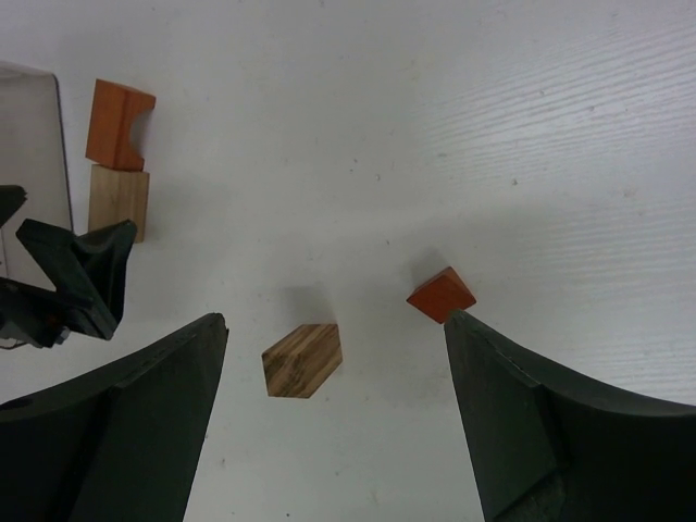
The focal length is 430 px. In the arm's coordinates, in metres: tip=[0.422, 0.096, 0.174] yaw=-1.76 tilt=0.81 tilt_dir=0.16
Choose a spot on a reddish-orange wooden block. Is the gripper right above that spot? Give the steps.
Reddish-orange wooden block: at (443, 294)
Spot straight below the gripper: (417, 265)
Offset right in the image: about 0.019 m
Offset up in the image: about -0.015 m
Image right, in the arm's axes = (cos(yaw), sin(yaw)) = (cos(-1.76), sin(-1.76)) = (-0.188, -0.982)
Image up, in the arm's axes = (-sin(yaw), cos(yaw)) = (0.982, -0.188)
Move = offset right * image right + offset up * image up = 0.019 * (-0.188, -0.982) + (-0.015) * (0.982, -0.188) = (-0.018, -0.016) m
Target = tip + move = (0.422, 0.096) + (-0.018, -0.016) = (0.404, 0.080) m
Length of the move = sqrt((-0.018)^2 + (-0.016)^2) = 0.024 m
Lined up (within 0.02 m)? 0.024 >= 0.02, so no
